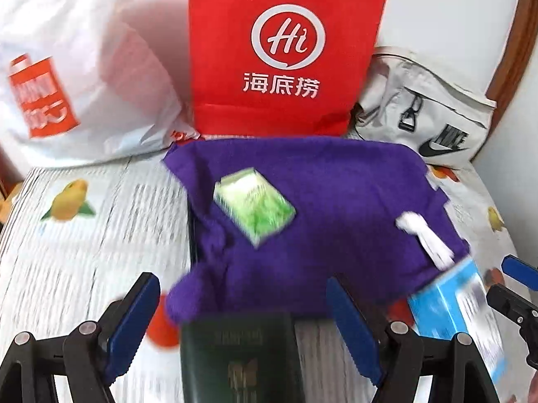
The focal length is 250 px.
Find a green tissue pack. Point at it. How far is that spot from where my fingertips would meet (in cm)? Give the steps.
Where the fingertips would meet: pixel (242, 275), depth ≈ 13.1 cm
Green tissue pack: pixel (253, 205), depth ≈ 24.9 cm
Forward = object depth − fingertip depth = 24.9 − 13.1 = 11.8 cm
Right of the fingertips ≈ 1.0 cm
Down from the fingertips ≈ -3.8 cm
Total distance = √(forward² + right² + down²) = √(11.8² + 1.0² + (-3.8)²) = 12.4 cm
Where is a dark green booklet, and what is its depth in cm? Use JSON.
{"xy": [247, 384], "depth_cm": 12.9}
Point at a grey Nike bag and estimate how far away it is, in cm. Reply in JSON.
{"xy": [424, 113], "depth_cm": 30.0}
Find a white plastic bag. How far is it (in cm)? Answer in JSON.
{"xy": [74, 59], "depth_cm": 16.1}
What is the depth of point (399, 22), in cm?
29.4
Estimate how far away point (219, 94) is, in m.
0.301
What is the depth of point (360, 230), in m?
0.275
